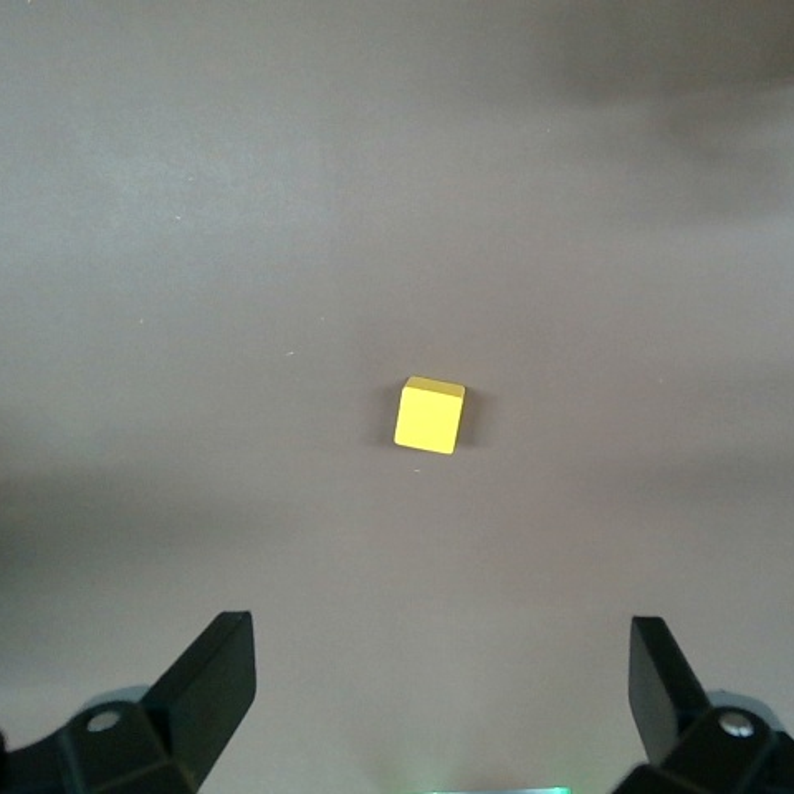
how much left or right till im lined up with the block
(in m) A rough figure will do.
left 0.04 m
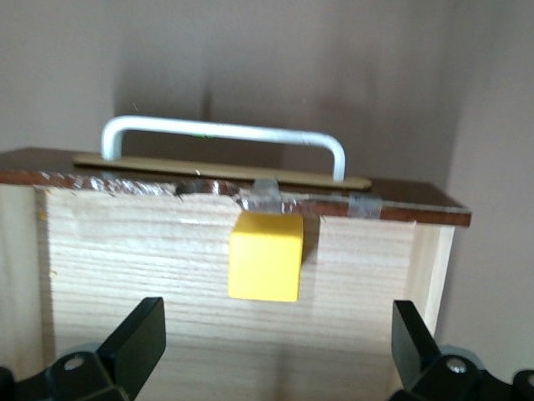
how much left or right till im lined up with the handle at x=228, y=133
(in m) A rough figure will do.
left 0.04 m
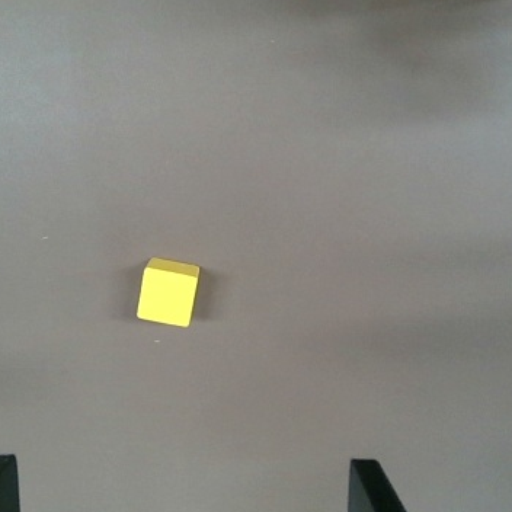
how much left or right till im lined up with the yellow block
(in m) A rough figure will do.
left 0.04 m
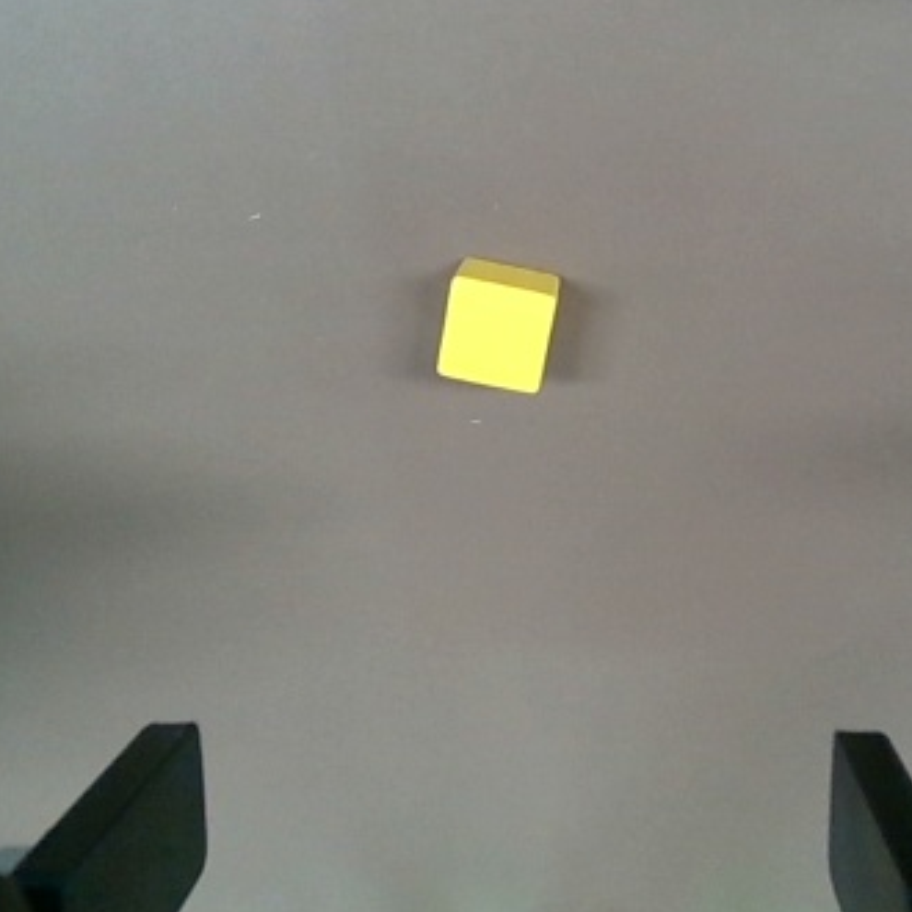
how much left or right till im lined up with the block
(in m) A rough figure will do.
left 0.03 m
